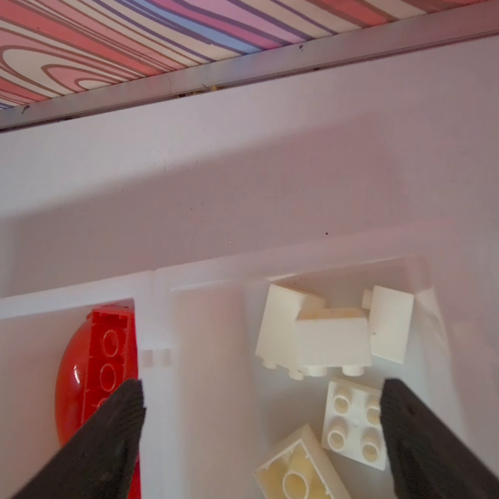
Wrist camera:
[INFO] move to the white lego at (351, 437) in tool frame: Right 2.0 inches, down 3.4 inches, forward 1.5 inches.
